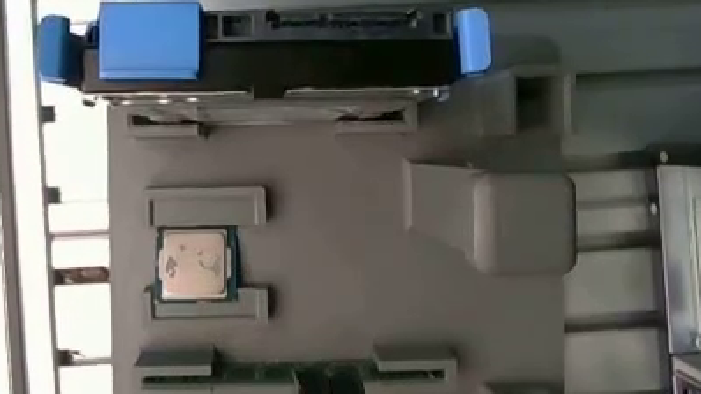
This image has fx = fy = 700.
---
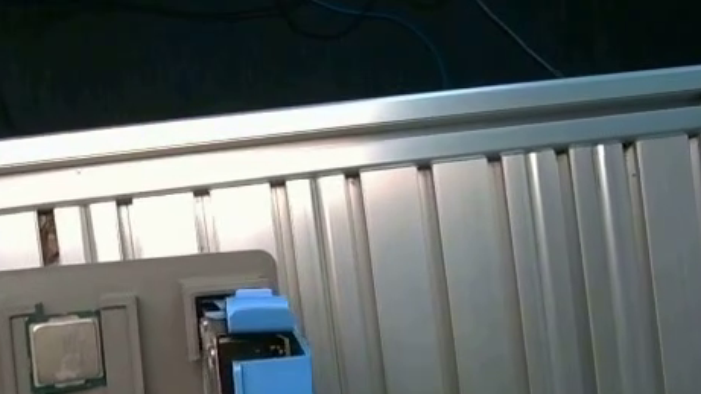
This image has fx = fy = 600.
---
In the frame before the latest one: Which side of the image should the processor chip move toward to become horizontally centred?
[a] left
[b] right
b
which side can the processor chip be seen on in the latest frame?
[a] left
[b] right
a
